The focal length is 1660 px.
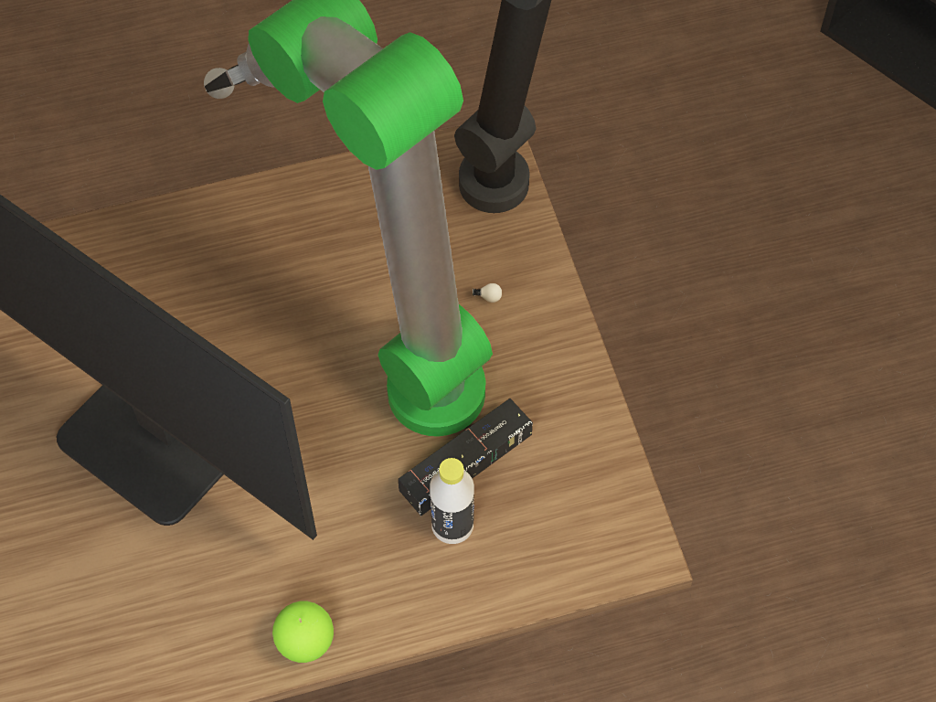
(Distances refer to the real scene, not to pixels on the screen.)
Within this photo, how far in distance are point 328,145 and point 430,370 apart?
1.358m

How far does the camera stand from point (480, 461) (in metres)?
2.194

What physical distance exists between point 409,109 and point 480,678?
4.497 feet

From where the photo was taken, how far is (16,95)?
3.455 metres

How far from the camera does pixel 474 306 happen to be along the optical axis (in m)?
2.354

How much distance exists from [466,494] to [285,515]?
0.227 meters

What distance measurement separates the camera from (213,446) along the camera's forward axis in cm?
205.4

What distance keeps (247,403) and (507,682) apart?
3.819 feet

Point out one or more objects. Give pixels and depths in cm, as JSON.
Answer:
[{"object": "bulb", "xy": [489, 292], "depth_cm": 233.6}, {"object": "bottle", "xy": [452, 503], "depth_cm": 206.9}]

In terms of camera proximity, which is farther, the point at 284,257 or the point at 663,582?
the point at 284,257

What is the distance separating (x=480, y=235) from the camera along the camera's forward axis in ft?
7.917

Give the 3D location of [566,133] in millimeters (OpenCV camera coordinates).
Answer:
(201, -445, 3407)

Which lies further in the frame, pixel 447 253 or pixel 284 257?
pixel 284 257

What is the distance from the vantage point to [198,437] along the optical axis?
2067mm

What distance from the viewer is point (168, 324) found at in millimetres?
1814

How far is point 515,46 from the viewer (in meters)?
2.098

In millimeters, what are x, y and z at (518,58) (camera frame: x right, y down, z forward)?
(65, -373, 2124)
